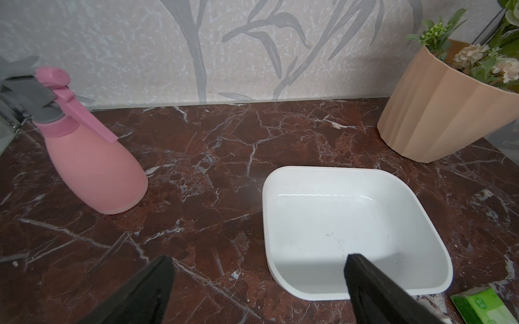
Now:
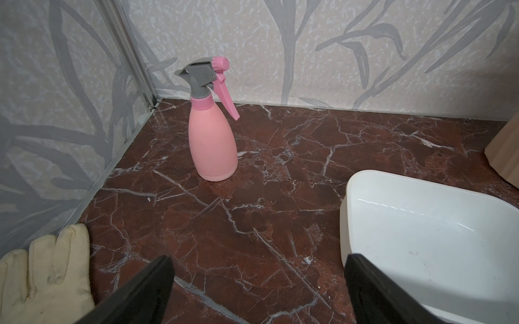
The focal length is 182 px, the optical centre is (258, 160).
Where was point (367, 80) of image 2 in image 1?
[280, 70]
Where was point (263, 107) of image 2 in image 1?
[178, 108]
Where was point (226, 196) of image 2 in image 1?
[135, 228]
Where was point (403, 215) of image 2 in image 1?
[320, 199]
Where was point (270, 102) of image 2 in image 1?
[186, 101]
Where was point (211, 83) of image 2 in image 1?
[54, 103]
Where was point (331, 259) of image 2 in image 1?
[258, 266]
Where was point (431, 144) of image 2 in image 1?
[339, 126]
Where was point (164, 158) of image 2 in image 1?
[38, 198]
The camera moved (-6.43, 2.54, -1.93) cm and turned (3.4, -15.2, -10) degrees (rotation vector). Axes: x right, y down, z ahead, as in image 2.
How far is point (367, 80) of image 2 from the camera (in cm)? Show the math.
In image 1: (280, 70)
Lens distortion: small
Corrected for the turn = (280, 70) rotated by (-3.4, 15.2, 10) degrees = (346, 86)
Shift in x = 346 - 367 = -21 px
Pixels from centre = 346 - 258 = 88 px
Depth = (focal length × move right - pixels from centre × move ahead) / shift = (182 × (-6.43) - 88 × (-1.93)) / (-21) = (-1170.26 - (-169.84)) / (-21) = -1000.42 / (-21) = 47.6 cm
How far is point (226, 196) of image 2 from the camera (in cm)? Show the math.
In image 1: (135, 228)
Lens distortion: small
Corrected for the turn = (135, 228) rotated by (-3.4, 15.2, 10) degrees = (185, 214)
Shift in x = 185 - 226 = -41 px
Pixels from centre = 185 - 258 = -73 px
Depth = (focal length × move right - pixels from centre × move ahead) / shift = (182 × (-6.43) - (-73) × (-1.93)) / (-41) = (-1170.26 - 140.89) / (-41) = -1311.15 / (-41) = 32.0 cm
